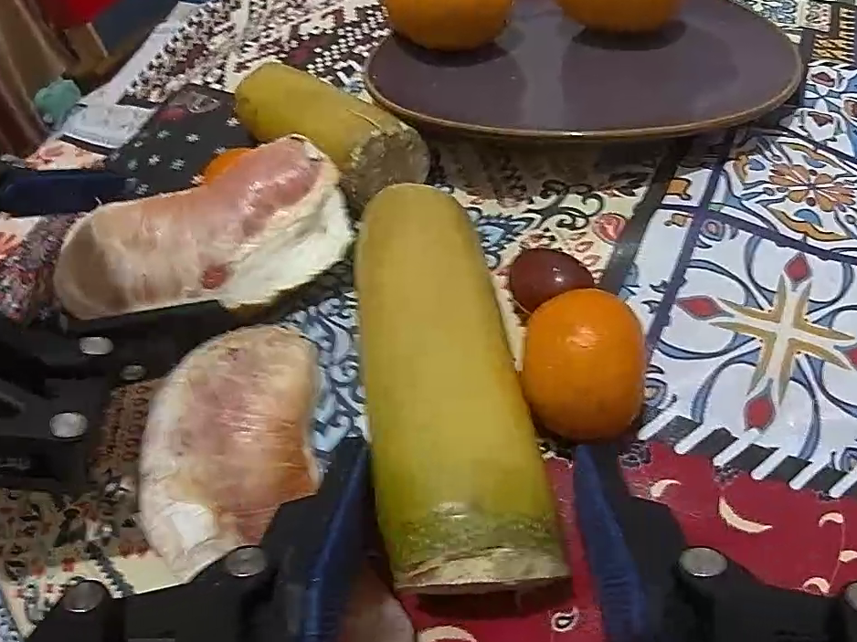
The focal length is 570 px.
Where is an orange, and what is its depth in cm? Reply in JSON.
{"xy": [584, 362], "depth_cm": 11.5}
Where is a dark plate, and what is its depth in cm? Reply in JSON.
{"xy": [721, 65], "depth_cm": 21.1}
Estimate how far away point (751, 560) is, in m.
0.102
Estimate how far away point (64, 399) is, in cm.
10.1
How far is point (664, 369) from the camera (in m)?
0.137
